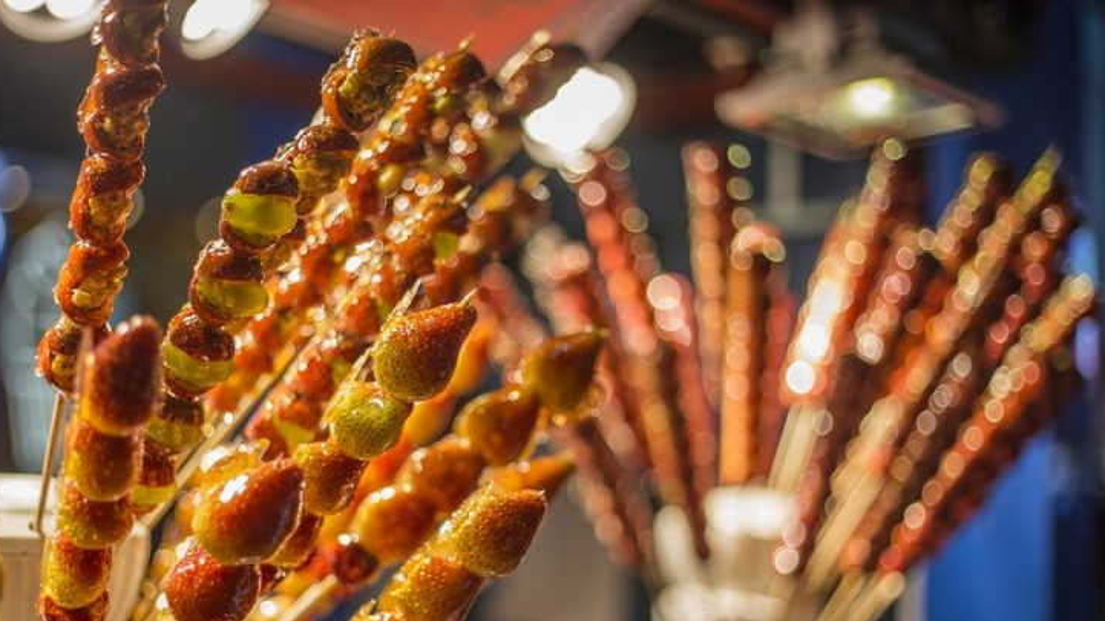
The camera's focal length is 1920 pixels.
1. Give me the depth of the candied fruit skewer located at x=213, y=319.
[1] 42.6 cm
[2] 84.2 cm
2
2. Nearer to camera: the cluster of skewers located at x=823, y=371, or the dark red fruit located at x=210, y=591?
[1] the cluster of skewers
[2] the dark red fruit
2
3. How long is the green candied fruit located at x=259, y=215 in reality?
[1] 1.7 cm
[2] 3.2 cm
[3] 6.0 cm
2
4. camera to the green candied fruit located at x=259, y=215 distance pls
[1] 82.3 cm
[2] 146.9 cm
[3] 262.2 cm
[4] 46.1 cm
1
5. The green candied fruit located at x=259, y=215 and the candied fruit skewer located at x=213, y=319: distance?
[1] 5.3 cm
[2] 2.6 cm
1
